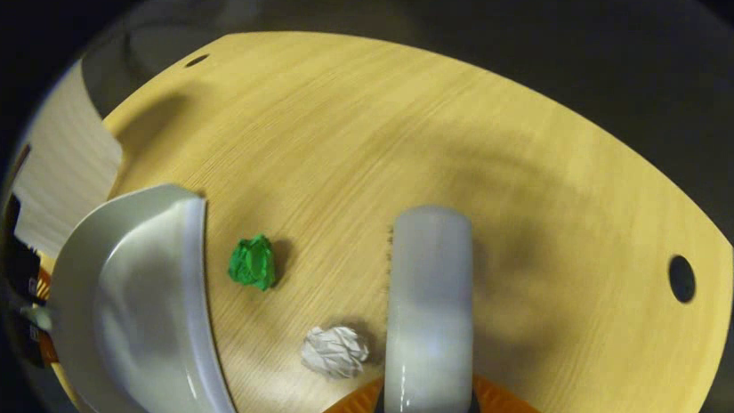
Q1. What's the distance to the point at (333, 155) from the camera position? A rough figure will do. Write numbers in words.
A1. eight inches

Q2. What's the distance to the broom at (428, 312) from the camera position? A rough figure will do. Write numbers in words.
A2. four inches

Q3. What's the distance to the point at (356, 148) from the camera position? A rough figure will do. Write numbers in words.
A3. eight inches

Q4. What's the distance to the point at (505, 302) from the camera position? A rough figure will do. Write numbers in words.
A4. six inches

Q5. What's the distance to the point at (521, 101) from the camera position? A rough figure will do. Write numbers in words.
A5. ten inches

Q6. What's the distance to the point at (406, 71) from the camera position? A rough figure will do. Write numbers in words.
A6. eleven inches

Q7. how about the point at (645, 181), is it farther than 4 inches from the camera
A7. yes

